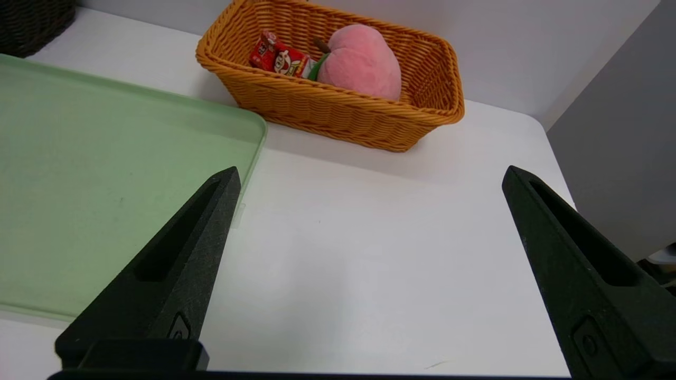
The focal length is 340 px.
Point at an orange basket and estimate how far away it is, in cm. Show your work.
Position in the image: (315, 107)
Opposite edges: (200, 40), (464, 105)
Apparent size = sqrt((464 - 200)^2 + (105 - 40)^2) = 272 px
Real size ≈ 28.9 cm
Distance from the camera = focal length * real size / apparent size = 340 * 28.9 / 272 = 36.1 cm
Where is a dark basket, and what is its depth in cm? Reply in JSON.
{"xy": [34, 19], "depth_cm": 41.1}
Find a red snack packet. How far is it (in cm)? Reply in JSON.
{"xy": [278, 58], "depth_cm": 42.5}
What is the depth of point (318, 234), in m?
0.338
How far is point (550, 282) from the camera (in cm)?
8.6
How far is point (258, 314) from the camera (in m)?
0.279
